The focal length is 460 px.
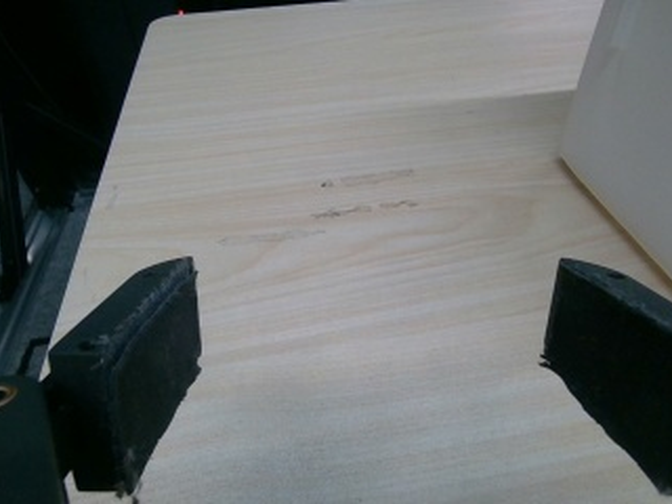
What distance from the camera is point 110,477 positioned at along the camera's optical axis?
68 mm

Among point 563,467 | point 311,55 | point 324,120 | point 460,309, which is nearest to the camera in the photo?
point 563,467

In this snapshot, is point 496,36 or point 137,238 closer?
point 137,238

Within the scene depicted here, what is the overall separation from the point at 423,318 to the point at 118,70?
4.305 feet

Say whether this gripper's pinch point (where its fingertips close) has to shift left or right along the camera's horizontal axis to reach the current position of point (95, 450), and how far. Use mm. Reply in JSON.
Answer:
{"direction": "left", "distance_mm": 45}

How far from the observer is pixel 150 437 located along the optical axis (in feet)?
0.25

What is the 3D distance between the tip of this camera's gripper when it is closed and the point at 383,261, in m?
0.10

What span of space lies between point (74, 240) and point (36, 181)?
7.67 inches

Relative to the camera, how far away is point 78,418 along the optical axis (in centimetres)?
6.6

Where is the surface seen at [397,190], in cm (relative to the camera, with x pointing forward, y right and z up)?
(24.3, 3.3, 3.3)

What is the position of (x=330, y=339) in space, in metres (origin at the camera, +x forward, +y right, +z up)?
(0.180, -0.002, -0.034)

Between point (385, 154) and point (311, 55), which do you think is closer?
point (385, 154)

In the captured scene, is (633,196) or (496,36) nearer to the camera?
(633,196)

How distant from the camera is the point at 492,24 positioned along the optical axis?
0.40m

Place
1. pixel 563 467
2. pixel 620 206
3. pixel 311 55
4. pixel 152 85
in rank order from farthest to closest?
pixel 311 55 > pixel 152 85 > pixel 620 206 > pixel 563 467

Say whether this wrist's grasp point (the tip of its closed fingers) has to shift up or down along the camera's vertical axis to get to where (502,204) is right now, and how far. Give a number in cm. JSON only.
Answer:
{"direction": "up", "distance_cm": 3.2}

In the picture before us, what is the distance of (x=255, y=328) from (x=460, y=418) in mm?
85

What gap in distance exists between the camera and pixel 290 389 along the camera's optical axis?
166mm

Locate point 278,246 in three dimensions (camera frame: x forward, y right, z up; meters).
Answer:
(0.217, -0.027, 0.002)

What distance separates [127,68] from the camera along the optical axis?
3.987 ft

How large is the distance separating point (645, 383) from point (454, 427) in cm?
8.9

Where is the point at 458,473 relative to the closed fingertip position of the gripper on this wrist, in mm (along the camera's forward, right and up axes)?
(30, 30, -63)

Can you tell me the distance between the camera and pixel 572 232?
21.6 cm

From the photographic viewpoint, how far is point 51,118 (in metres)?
1.17

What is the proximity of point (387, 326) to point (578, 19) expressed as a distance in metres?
0.37

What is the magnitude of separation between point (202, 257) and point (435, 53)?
257 mm

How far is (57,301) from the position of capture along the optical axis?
103.2 centimetres
